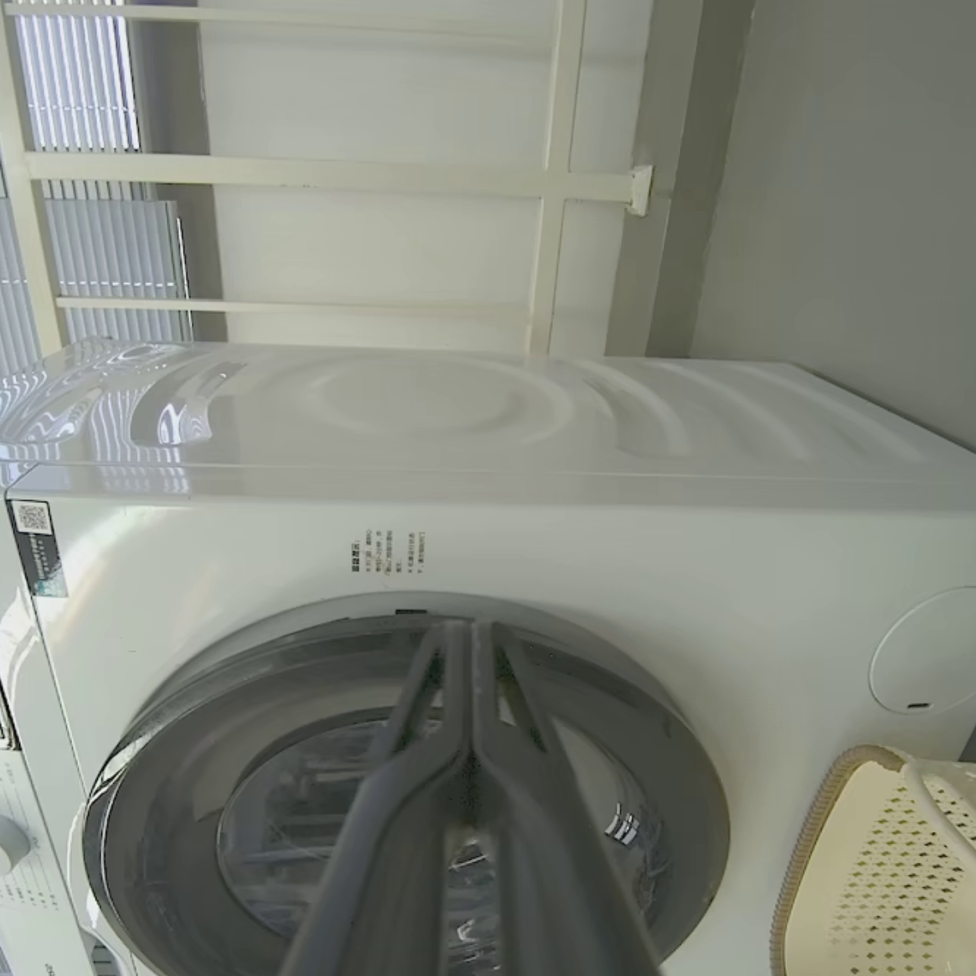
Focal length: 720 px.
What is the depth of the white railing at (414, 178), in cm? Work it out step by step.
Actual size ≈ 95.1 cm
Opposite edges: (6, 178), (649, 178)
Apparent size = 649 - 6 = 643 px
Distance = focal length * actual size / apparent size = 720 * 95.1 / 643 = 106.5 cm
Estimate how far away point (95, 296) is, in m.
1.18
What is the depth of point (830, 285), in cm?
74.1
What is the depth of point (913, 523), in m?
0.43
